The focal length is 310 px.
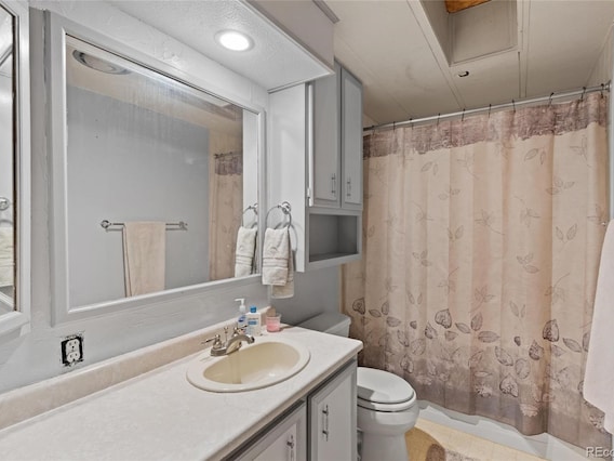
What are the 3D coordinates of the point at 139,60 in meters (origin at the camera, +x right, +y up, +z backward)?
(-0.61, 0.62, -1.15)

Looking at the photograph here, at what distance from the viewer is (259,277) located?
1646mm

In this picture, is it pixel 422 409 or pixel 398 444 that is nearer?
pixel 398 444

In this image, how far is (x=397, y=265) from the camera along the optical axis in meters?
2.23

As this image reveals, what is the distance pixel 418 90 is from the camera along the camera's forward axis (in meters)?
2.18

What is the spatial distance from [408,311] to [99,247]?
1.88 metres

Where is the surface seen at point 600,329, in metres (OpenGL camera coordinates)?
(1.12, -0.38, -1.19)

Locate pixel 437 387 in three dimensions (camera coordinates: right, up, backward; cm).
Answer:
(89, -107, -212)

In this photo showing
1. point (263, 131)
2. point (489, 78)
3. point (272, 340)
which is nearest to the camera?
point (272, 340)

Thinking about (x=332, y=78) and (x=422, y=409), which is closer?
(x=332, y=78)

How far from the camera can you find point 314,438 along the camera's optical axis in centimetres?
112

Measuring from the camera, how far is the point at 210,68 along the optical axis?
1.39 metres

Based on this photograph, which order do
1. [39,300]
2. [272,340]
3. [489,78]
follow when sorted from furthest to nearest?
[489,78] > [272,340] > [39,300]

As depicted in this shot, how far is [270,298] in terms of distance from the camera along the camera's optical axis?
67.5 inches

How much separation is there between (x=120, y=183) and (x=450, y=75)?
1.96 meters

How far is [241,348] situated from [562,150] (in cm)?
198

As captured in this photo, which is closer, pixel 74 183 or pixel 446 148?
pixel 74 183

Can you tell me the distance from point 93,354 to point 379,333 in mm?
1827

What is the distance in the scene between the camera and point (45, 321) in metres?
0.92

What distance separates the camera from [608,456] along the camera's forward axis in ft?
5.34

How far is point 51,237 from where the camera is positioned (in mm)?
934

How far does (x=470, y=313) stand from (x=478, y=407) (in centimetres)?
61

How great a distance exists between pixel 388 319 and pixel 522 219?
1.08 meters
